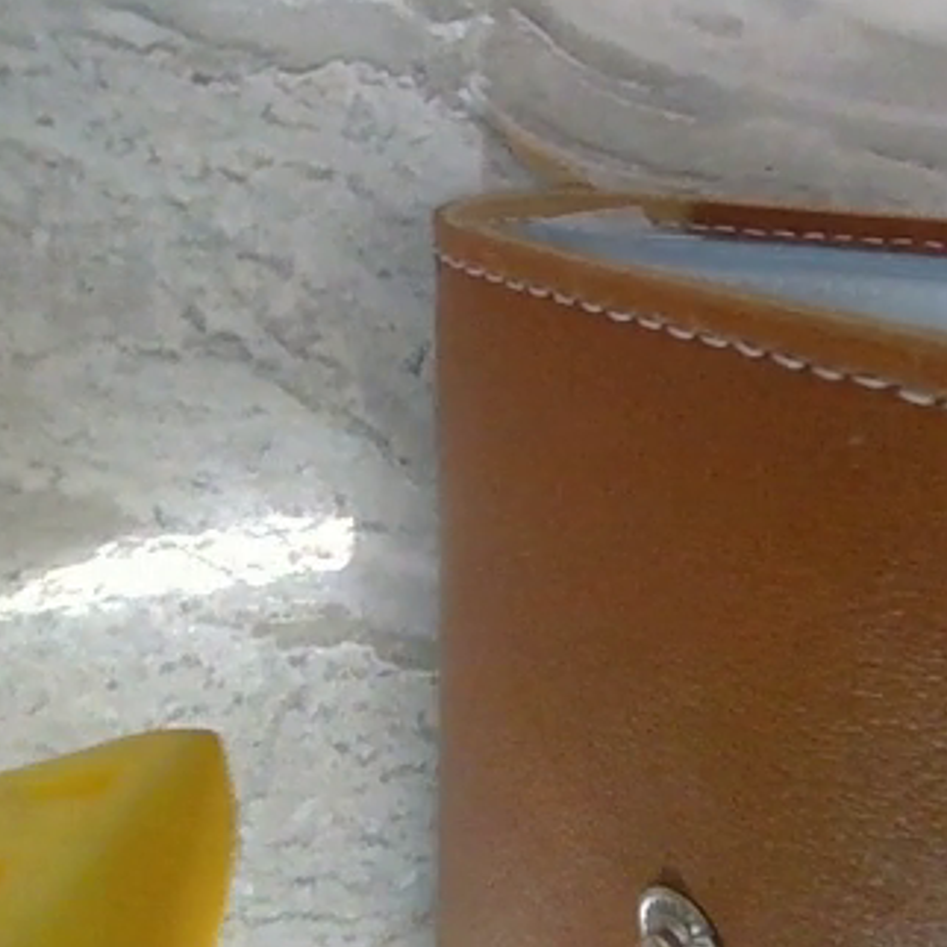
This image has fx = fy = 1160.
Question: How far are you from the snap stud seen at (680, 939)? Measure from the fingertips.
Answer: 1.3 cm

